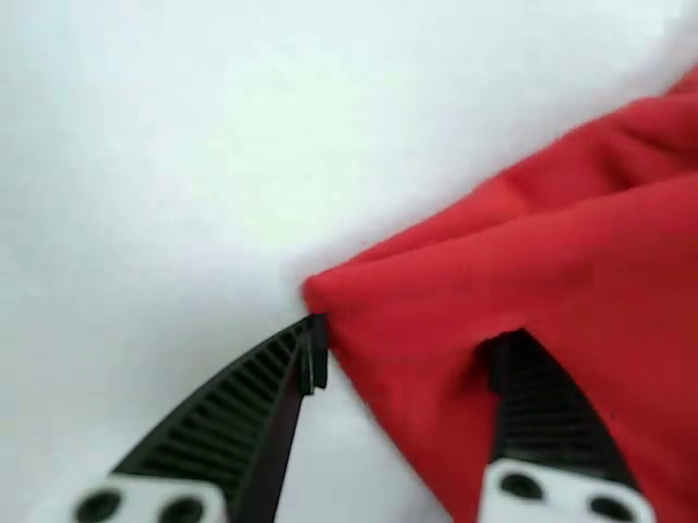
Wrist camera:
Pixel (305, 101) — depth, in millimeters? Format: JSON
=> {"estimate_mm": 117}
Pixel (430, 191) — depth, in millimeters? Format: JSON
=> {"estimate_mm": 124}
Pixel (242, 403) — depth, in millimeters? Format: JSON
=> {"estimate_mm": 98}
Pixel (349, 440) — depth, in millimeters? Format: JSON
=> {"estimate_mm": 145}
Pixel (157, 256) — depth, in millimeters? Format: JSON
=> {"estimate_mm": 128}
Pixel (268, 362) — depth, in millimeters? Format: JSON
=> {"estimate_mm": 112}
